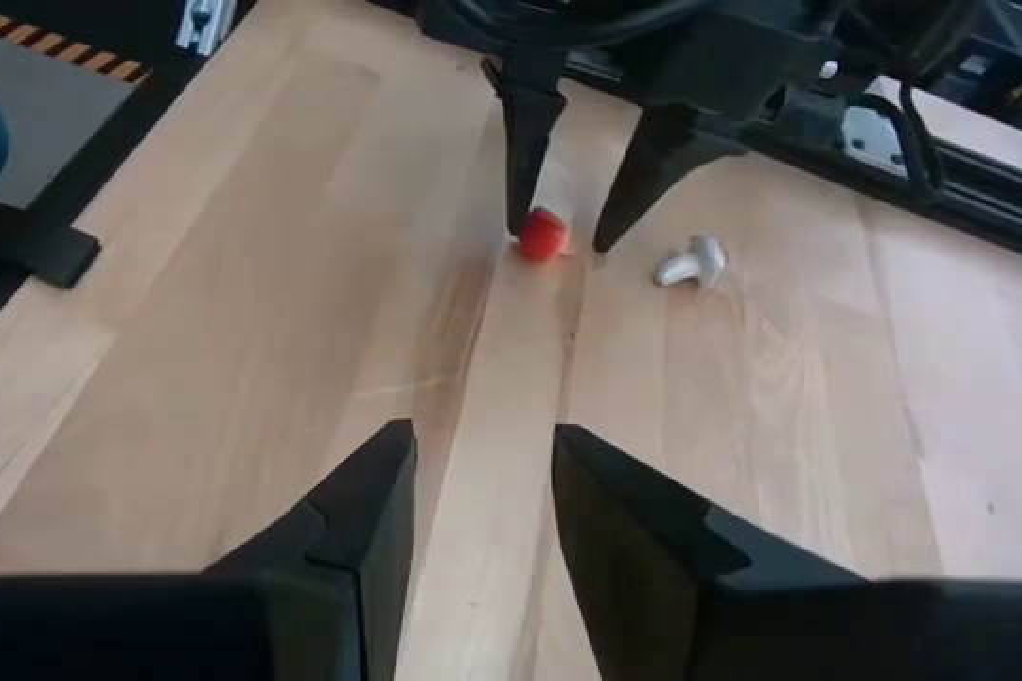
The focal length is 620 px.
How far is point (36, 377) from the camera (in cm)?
22.4
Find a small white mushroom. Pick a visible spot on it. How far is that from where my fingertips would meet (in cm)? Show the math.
Where the fingertips would meet: at (490, 450), depth ≈ 10.9 cm
Small white mushroom: at (701, 263), depth ≈ 32.4 cm
Forward = object depth - fingertip depth = 32.4 - 10.9 = 21.5 cm
Right of the fingertips ≈ 13.2 cm
Down from the fingertips ≈ -6.2 cm
Distance = √(forward² + right² + down²) = √(21.5² + 13.2² + (-6.2)²) = 26.0 cm
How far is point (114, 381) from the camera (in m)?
0.230
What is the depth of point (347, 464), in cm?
8.6
